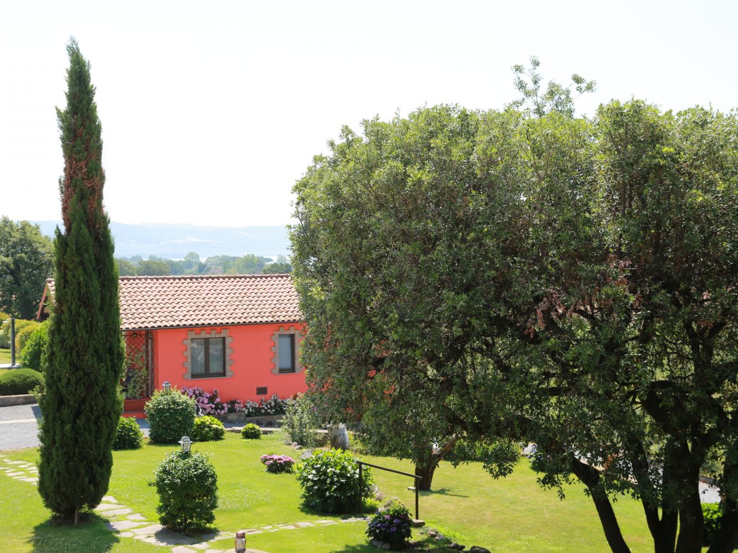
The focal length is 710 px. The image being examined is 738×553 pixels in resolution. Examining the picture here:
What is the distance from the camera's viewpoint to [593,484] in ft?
32.7

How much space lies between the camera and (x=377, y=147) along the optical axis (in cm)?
1077

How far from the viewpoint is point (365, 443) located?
10.9m

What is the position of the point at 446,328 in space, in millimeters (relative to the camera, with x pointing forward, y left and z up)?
(9321, -1011, -681)

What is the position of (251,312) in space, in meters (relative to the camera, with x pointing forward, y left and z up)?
(26.54, 4.38, -1.35)

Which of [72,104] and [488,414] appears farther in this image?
[72,104]

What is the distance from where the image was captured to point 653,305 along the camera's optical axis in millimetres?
8441

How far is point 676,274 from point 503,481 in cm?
1275

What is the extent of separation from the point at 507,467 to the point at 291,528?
4.94 m

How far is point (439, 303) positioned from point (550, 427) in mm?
2063

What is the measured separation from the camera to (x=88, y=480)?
12158 mm

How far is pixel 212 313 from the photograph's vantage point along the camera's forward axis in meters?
26.0

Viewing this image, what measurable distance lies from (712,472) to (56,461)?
10278mm

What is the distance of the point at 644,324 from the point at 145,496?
10.3 m

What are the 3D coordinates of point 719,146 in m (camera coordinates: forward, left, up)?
(8.36, -4.10, 1.52)

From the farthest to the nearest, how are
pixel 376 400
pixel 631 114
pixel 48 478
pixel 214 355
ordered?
pixel 214 355, pixel 48 478, pixel 376 400, pixel 631 114

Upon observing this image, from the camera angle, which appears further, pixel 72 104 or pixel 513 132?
pixel 72 104

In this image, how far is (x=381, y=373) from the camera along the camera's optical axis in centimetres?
985

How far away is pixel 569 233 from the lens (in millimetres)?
8511

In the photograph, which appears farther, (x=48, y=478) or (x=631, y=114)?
(x=48, y=478)

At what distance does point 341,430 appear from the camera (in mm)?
20354

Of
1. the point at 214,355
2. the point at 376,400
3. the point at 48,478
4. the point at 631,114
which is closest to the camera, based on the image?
the point at 631,114

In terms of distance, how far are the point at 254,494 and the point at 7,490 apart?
15.9ft
